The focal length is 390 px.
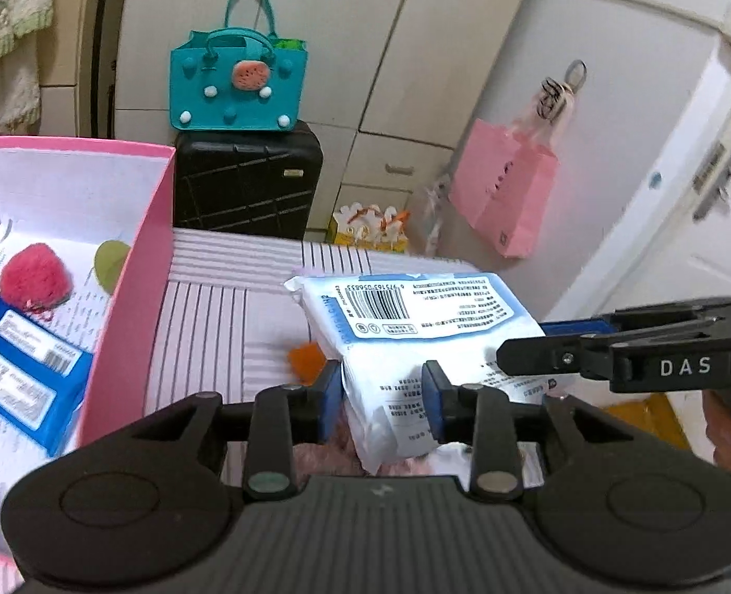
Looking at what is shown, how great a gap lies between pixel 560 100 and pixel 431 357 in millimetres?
849

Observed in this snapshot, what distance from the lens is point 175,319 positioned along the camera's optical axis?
0.288 meters

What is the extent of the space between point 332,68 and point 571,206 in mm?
695

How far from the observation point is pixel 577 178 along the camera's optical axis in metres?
0.739

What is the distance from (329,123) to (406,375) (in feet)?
3.337

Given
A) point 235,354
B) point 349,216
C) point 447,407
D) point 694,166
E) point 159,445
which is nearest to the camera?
point 159,445

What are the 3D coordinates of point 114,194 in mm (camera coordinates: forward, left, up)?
(269, 211, 82)

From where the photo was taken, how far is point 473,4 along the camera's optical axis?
32.48 inches

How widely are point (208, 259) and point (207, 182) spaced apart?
0.555 m

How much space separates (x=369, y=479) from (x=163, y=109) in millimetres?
1075

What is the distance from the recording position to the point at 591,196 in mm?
702

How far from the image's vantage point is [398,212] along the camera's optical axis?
131.3cm

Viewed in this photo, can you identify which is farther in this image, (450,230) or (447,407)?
(450,230)

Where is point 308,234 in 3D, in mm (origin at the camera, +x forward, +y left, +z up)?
(1296, 194, 211)

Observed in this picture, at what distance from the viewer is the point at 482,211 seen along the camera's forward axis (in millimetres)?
945

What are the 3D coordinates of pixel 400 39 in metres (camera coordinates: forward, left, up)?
(0.878, -0.089, 0.689)

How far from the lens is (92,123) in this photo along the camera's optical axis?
0.615m

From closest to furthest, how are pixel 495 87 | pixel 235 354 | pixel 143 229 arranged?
1. pixel 143 229
2. pixel 235 354
3. pixel 495 87

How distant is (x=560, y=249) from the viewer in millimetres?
789

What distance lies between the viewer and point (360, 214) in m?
1.270

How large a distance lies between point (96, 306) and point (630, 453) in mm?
340

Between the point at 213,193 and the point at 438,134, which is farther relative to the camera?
the point at 438,134

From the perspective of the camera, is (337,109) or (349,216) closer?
(337,109)
